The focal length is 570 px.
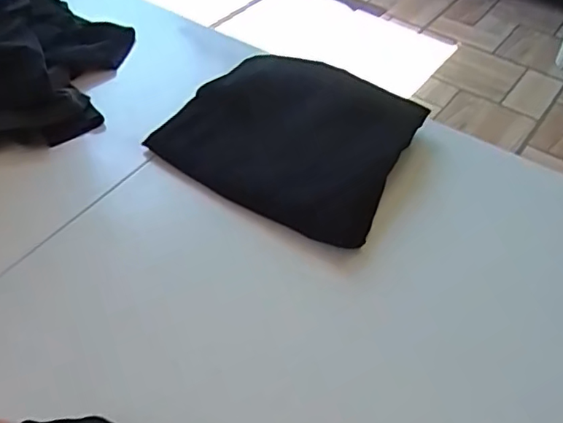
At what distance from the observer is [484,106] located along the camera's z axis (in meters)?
2.07

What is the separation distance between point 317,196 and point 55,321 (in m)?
0.31

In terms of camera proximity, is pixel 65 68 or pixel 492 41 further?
pixel 492 41

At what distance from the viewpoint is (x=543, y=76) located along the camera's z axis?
2251 mm

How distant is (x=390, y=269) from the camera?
0.63 metres

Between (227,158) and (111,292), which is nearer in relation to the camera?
(111,292)

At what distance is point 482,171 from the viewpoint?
0.68 meters

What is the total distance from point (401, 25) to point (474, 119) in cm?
71.5

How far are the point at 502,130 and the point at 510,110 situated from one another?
0.422 feet

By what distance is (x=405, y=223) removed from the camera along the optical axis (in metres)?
0.66

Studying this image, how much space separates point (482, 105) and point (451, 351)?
1.68 m

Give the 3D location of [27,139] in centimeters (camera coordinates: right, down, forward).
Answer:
(-32.7, -9.2, 73.4)

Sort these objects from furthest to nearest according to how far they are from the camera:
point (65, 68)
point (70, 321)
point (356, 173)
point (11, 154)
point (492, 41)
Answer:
point (492, 41) → point (65, 68) → point (11, 154) → point (356, 173) → point (70, 321)

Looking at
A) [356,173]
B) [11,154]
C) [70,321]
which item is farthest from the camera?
[11,154]

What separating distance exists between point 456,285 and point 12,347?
46.7 centimetres

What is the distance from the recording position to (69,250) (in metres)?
0.64

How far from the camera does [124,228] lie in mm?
667

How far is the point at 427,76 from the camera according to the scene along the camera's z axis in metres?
2.23

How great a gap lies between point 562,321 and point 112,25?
77.1cm

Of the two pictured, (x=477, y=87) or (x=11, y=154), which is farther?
(x=477, y=87)

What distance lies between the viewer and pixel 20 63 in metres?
0.77

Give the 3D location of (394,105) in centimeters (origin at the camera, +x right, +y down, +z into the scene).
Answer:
(14.9, -14.1, 75.7)

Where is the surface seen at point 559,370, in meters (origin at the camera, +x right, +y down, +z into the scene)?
(0.270, 0.154, 0.554)
